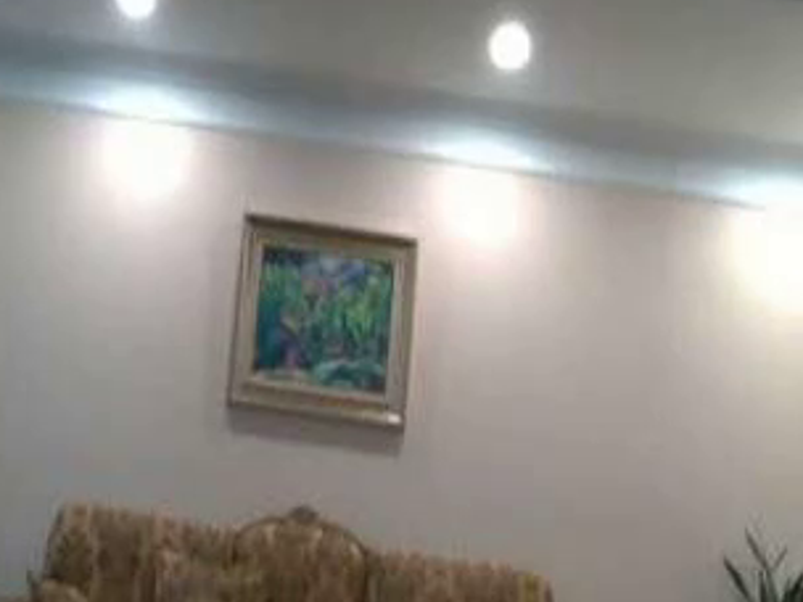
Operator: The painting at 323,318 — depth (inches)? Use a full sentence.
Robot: In this image, the depth of the painting at 323,318 is roughly 150.6 inches.
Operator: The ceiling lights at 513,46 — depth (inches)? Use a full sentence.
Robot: In this image, the depth of the ceiling lights at 513,46 is roughly 137.8 inches.
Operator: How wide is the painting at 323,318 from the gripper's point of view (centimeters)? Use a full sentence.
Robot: Measured across, the painting at 323,318 comes to 77.3 centimeters.
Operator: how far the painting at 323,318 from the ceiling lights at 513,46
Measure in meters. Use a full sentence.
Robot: Going straight from the painting at 323,318 to the ceiling lights at 513,46 covers 1.170 meters.
